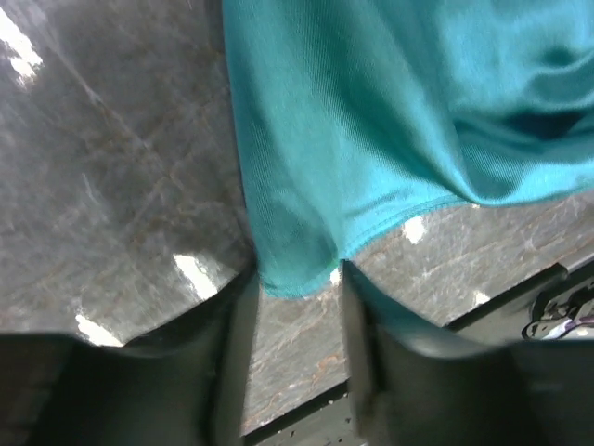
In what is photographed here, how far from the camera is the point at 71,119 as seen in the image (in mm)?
93

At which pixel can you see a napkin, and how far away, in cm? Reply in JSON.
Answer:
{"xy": [371, 111], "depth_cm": 12.0}

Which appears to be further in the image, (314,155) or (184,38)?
(314,155)

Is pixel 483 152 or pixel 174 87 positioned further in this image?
pixel 483 152

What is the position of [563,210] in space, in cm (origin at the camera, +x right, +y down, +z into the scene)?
(16.4, -0.9, 22.6)

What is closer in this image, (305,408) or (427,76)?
(427,76)

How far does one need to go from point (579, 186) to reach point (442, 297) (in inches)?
4.21

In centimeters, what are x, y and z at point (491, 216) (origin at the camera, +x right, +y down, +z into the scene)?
(10.3, -0.4, 19.8)

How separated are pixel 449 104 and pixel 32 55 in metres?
0.127

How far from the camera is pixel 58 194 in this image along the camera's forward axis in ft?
0.337

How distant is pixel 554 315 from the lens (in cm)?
31.5

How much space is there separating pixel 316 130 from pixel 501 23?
0.237ft

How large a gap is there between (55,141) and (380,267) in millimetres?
146

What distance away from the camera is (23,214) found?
10.2 centimetres

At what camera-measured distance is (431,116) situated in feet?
0.390

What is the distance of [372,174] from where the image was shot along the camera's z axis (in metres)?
0.138

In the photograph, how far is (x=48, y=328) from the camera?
0.129 meters

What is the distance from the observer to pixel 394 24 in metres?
0.104
